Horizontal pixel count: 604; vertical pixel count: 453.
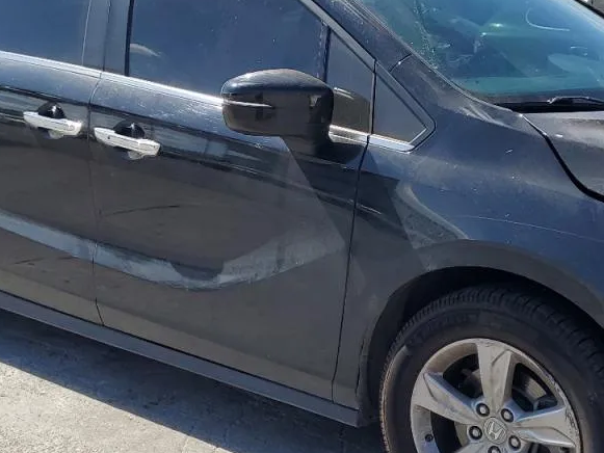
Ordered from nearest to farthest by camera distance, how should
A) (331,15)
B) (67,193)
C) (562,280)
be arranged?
(562,280) → (331,15) → (67,193)

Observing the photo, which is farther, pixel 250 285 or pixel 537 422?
pixel 250 285

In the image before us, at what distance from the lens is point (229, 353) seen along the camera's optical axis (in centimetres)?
362

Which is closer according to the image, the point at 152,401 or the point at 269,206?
the point at 269,206

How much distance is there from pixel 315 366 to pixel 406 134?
808 mm

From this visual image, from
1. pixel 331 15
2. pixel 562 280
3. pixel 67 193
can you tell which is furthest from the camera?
pixel 67 193

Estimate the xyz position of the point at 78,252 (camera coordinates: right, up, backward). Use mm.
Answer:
(-836, -100, -4024)

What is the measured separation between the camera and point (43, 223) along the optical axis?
4.14 metres

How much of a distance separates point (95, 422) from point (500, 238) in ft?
6.24

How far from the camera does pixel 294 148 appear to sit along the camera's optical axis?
3.31m

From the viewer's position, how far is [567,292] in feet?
9.09

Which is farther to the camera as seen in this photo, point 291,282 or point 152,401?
point 152,401

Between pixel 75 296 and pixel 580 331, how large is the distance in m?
2.08

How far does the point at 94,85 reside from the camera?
3.89 m

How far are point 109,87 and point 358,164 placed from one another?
1112mm

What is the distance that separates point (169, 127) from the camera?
3626 mm

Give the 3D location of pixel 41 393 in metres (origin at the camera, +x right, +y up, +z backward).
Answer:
(-1.05, -0.67, -4.32)

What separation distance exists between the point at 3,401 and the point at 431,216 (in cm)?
209

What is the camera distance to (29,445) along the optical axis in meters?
3.86

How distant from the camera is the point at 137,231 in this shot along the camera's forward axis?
149 inches

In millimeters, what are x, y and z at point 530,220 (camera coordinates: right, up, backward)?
(625, 16, -2848)

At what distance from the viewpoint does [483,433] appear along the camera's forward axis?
302 centimetres

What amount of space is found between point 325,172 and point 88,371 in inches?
71.0
